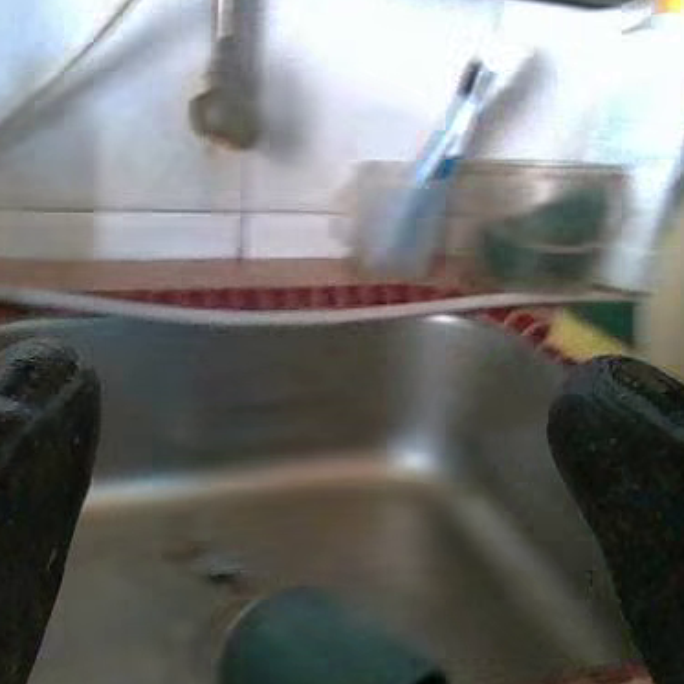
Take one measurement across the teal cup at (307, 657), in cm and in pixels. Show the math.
True size ≈ 8.9 cm
Endpoints: (219, 680), (395, 636)
Apparent size = √((395 - 219)² + (680 - 636)²) = 181 px
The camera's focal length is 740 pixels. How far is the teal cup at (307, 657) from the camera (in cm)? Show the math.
Depth = focal length × true size / apparent size = 740 × 8.9 / 181 = 36.4 cm
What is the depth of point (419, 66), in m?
0.549
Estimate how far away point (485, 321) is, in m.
0.520
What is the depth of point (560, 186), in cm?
50.6
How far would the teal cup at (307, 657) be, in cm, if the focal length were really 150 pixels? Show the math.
Depth = focal length × true size / apparent size = 150 × 8.9 / 181 = 7.4 cm
